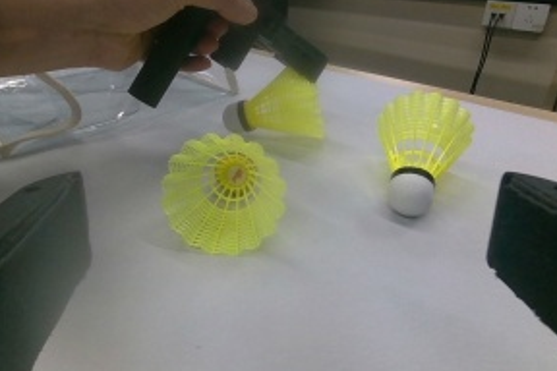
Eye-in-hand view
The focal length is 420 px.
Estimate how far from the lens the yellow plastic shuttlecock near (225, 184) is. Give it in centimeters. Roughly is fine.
Around 26 cm
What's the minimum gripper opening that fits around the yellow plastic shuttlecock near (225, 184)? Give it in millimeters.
Around 64 mm
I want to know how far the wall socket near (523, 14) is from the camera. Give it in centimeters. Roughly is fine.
Around 134 cm
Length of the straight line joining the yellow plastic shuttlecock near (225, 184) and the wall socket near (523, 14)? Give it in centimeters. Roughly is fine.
Around 149 cm
